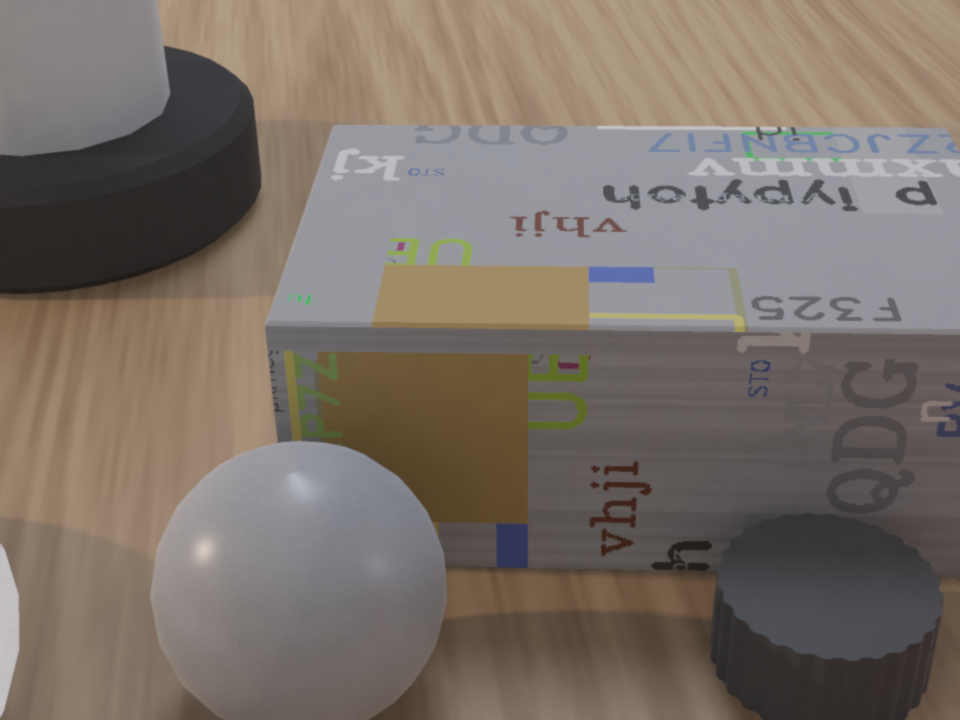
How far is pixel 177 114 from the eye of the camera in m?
0.467

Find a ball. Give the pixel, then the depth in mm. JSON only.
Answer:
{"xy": [299, 586], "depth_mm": 256}

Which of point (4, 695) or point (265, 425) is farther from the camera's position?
point (265, 425)

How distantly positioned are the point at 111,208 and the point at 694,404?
20.6 cm

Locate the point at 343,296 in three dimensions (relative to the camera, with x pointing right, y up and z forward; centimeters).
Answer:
(-2.9, 1.3, 30.7)

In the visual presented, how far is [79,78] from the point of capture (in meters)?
0.436

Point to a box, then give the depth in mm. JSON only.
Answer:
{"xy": [633, 334], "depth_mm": 295}

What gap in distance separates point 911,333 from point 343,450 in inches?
4.54

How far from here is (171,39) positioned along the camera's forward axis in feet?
2.058

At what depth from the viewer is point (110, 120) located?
0.448 metres

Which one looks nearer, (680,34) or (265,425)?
(265,425)

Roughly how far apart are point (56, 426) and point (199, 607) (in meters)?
0.139

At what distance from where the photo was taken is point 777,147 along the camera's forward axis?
0.367m

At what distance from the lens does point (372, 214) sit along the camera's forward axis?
339 mm

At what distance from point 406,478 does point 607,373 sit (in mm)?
51

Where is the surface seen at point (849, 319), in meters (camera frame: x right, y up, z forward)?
(0.075, 0.008, 0.295)

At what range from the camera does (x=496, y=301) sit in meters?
0.304

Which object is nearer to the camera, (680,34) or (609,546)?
(609,546)

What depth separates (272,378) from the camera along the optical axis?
30.6 centimetres
